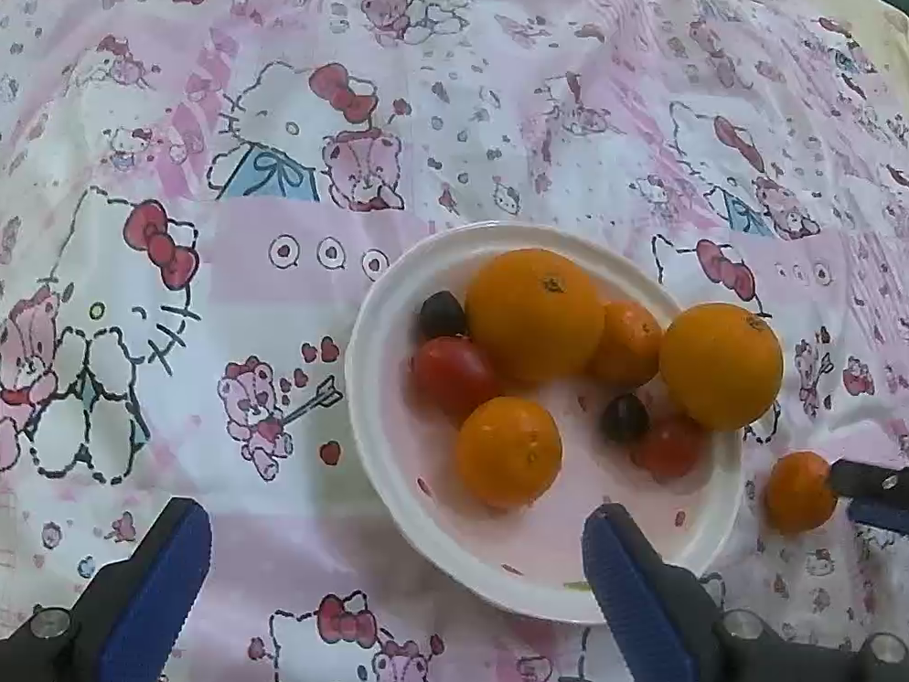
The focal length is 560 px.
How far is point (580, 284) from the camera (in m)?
0.234
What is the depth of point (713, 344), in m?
0.217
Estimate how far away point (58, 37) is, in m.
0.285
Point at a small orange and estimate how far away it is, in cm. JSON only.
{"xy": [510, 452], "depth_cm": 20.8}
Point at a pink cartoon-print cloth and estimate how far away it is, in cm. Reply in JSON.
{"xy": [277, 59], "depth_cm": 33.2}
